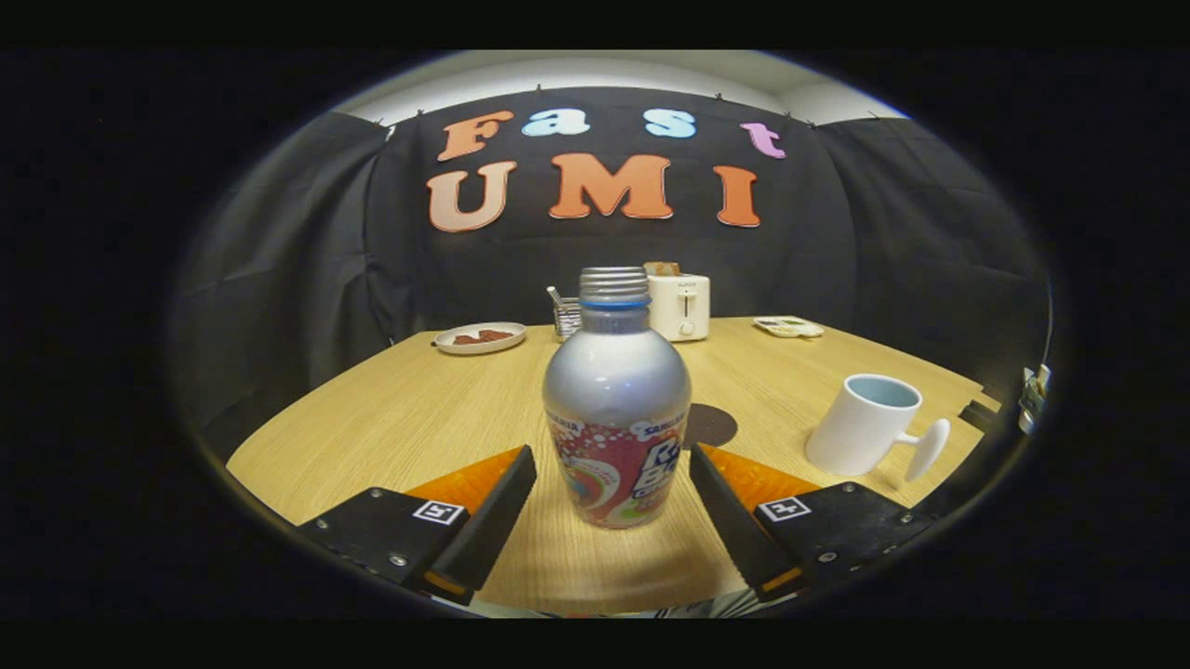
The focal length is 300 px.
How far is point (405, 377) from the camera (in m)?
0.379
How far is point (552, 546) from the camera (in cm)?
12.9
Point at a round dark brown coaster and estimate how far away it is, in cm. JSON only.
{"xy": [712, 426], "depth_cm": 24.4}
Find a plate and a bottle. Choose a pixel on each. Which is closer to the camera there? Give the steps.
Plate: at (460, 349), depth ≈ 47.3 cm
Bottle: at (617, 377), depth ≈ 10.1 cm
Comparison: 10.1 < 47.3
Closer: bottle
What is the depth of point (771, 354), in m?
0.421
